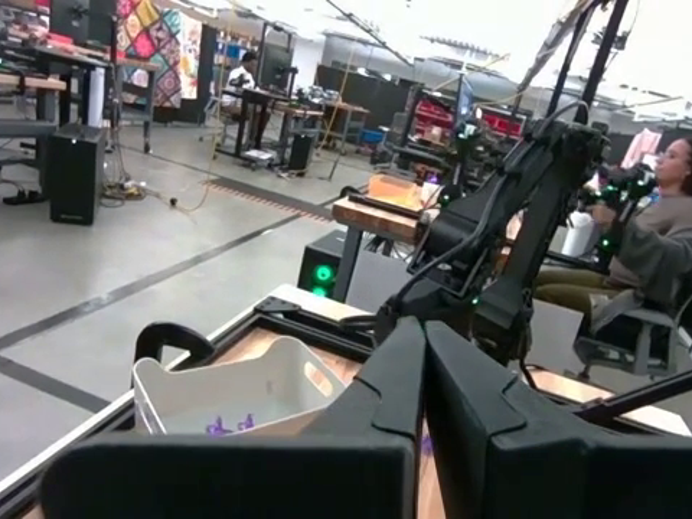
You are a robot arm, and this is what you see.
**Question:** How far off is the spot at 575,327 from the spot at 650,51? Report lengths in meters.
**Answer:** 3.86 m

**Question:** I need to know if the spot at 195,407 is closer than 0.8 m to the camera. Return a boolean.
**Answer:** True

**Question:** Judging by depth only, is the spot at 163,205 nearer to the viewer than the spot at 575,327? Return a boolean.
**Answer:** False

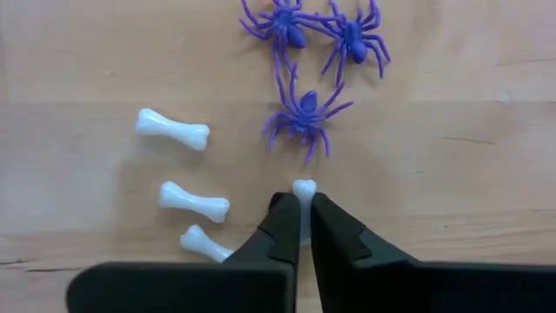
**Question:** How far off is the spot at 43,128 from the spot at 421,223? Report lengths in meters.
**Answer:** 0.14 m

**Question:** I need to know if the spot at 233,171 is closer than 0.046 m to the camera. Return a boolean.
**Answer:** False

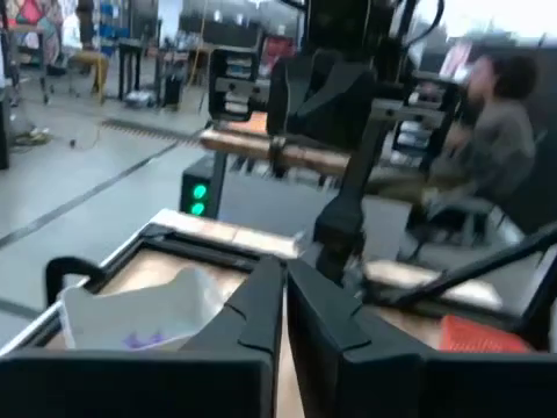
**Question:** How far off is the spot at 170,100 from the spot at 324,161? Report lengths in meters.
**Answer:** 4.34 m

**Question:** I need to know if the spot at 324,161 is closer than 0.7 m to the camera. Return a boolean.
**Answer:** False

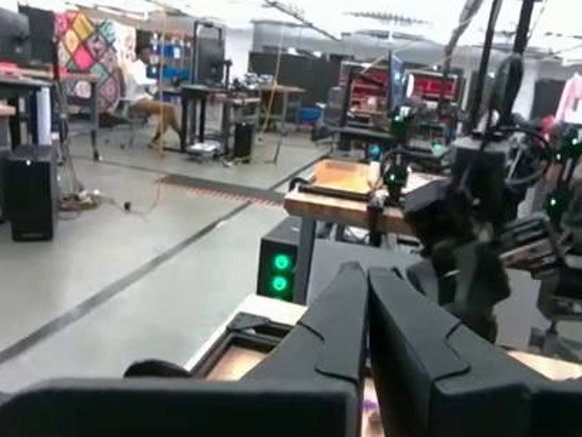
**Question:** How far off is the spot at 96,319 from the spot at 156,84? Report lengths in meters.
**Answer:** 4.12 m

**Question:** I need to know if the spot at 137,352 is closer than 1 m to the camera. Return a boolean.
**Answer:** False

